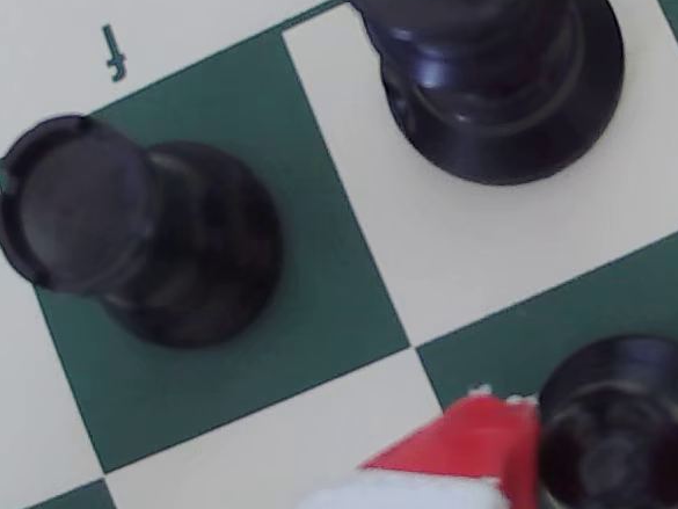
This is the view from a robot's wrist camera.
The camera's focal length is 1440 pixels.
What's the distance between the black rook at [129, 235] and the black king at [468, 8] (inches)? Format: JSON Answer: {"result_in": 1.5}
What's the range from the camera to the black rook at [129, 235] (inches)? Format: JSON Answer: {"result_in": 4.7}
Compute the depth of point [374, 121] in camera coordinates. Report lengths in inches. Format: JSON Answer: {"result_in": 5.9}
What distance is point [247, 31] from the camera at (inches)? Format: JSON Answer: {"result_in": 6.0}
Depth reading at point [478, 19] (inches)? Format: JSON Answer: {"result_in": 3.9}
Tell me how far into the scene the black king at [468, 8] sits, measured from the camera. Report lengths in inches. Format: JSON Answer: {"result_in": 3.9}
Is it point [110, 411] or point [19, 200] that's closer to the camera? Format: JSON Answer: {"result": "point [19, 200]"}
